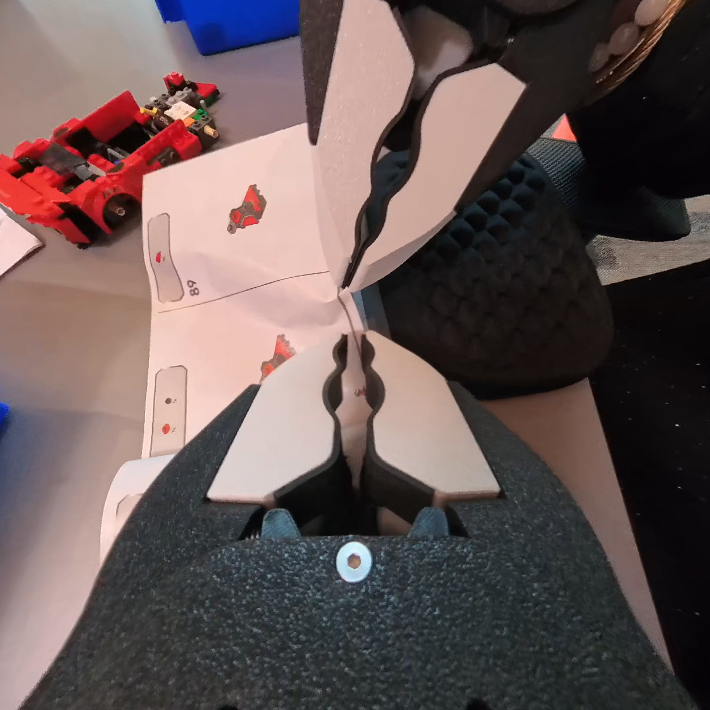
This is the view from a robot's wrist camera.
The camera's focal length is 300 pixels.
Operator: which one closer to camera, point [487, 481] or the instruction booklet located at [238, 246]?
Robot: point [487, 481]
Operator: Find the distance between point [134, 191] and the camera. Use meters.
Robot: approximately 0.192m
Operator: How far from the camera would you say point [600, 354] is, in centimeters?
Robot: approximately 15.8cm
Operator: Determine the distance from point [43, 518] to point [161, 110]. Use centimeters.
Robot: approximately 27.1cm
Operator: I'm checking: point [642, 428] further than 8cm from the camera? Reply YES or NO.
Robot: YES
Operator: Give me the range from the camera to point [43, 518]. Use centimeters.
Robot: approximately 14.3cm
